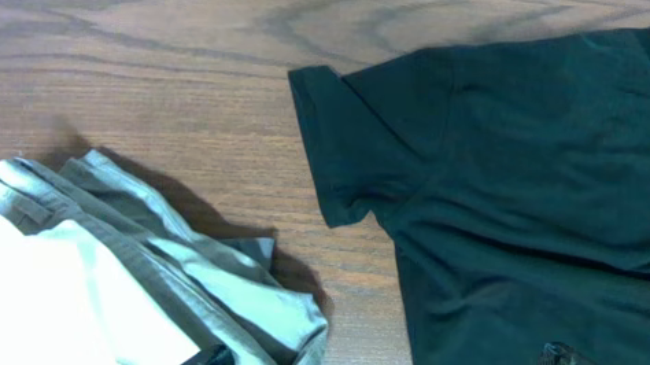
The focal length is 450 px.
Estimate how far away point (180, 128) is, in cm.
39.8
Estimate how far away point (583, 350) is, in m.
0.383
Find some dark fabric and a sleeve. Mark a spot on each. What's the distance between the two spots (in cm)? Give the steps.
Dark fabric: pixel (593, 196), depth ~ 41.0 cm
Sleeve: pixel (373, 113), depth ~ 41.4 cm
Difference in the image plane ~ 21.7 cm
Depth difference = 41.4 - 41.0 = 0.4 cm
Total distance = sqrt(difference in the image plane**2 + depth difference**2) = sqrt(21.7**2 + 0.4**2) = 21.7 cm
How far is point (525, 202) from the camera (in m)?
0.405
